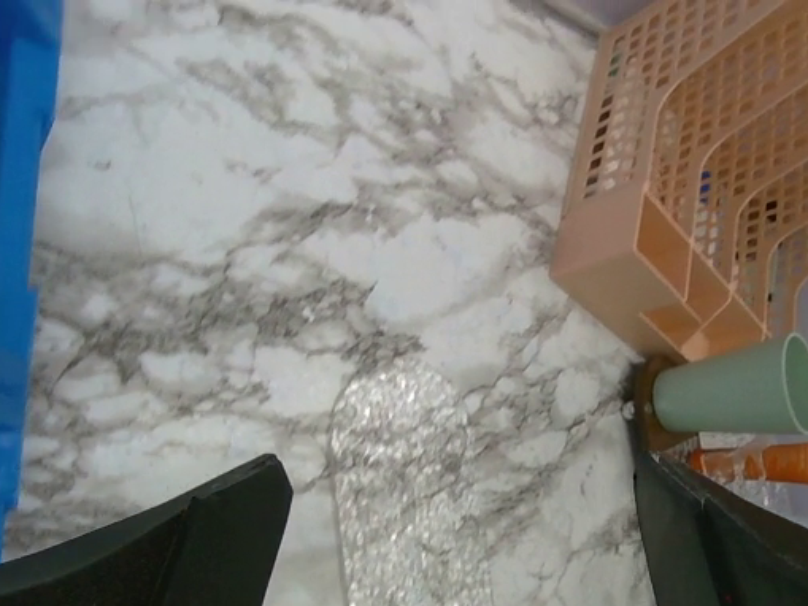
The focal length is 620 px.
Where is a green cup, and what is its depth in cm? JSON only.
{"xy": [761, 387], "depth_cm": 50.8}
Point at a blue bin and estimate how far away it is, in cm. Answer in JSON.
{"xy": [16, 30], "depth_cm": 23.6}
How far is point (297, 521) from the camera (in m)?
0.354
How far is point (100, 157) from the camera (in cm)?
30.5
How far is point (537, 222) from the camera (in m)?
0.547
